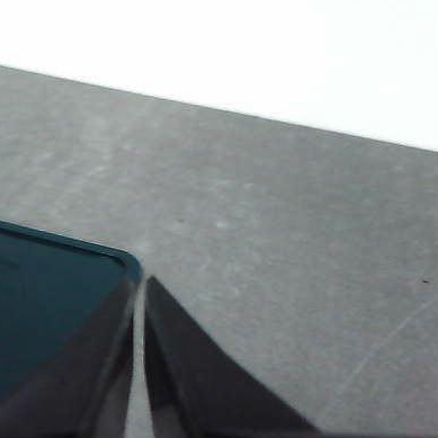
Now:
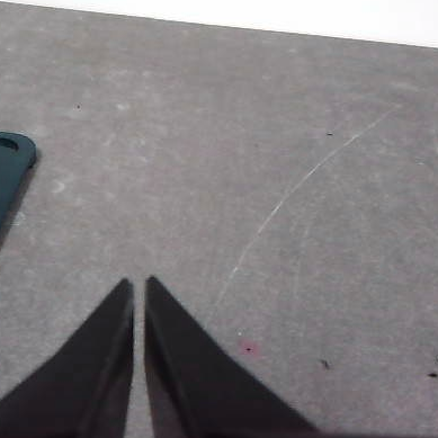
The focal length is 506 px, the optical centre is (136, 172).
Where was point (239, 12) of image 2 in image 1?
[347, 120]
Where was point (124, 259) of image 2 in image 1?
hidden
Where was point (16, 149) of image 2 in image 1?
[124, 269]
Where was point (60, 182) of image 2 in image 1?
hidden
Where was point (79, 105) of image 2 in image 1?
[182, 219]
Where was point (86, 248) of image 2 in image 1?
hidden
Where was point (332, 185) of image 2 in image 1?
[420, 346]
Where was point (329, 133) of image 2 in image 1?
[425, 280]
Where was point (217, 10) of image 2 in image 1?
[325, 116]
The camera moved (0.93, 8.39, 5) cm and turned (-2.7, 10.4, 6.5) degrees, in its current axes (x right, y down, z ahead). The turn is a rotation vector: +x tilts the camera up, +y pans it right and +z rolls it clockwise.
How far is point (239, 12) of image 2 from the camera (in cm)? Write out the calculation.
In image 1: (347, 120)
Lens distortion: small
Without the rotation = (347, 120) rotated by (2.7, -10.4, -6.5) degrees = (239, 82)
Disparity in y = 82 - 12 = 70 px
Pixels from centre = 82 - 172 = -90 px
Depth = (focal length * move down - pixels from centre * move ahead) / disparity = (506 * 8.39 - (-90) * 5) / 70 = (4245.34 - (-450)) / 70 = 4695.34 / 70 = 67.1 cm
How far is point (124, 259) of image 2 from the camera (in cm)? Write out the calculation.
In image 1: hidden, so can't triangulate
Estimated depth ~ 29.7 cm
